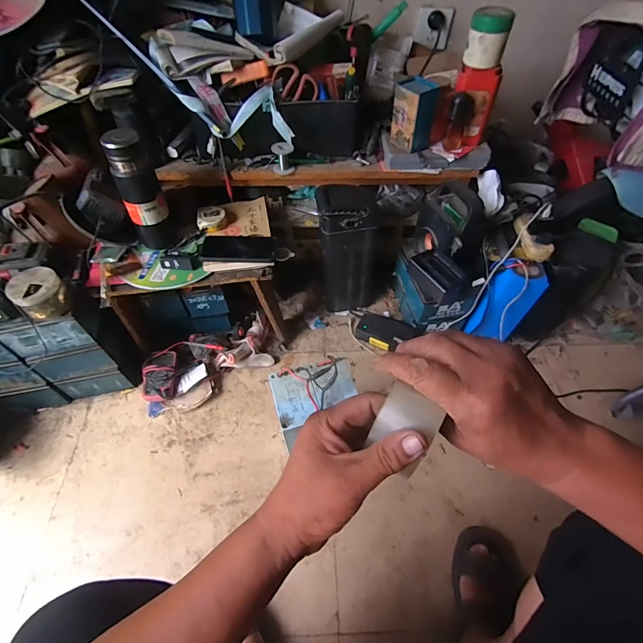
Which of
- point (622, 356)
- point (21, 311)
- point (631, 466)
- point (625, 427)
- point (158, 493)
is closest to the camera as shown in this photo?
point (631, 466)

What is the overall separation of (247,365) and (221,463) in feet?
0.83

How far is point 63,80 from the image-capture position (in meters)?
0.71

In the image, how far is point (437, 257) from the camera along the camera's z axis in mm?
867

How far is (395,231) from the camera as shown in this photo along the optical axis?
1.01m

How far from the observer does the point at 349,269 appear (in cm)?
94.6

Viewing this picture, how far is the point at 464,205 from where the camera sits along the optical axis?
821mm

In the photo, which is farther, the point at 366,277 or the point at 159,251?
the point at 366,277

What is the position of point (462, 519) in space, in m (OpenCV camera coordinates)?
(0.301, 0.423, 0.772)

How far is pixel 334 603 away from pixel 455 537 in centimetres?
27.8

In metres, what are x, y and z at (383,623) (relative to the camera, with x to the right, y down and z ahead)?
(0.115, 0.564, 0.671)

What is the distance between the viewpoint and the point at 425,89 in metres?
0.76

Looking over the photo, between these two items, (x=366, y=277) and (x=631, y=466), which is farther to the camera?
(x=366, y=277)

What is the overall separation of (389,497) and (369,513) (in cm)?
5.5

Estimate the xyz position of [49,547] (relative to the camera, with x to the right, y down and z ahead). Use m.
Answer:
(-0.548, 0.456, 0.730)

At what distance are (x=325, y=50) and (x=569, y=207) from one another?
0.71m

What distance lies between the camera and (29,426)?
885 millimetres

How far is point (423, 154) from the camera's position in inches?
33.52

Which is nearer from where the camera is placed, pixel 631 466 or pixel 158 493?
pixel 631 466

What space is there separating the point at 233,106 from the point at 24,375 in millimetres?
754

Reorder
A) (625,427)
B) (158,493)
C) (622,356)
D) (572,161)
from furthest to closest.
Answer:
(572,161), (622,356), (625,427), (158,493)

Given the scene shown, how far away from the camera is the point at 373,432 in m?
0.29

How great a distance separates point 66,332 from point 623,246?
1310mm
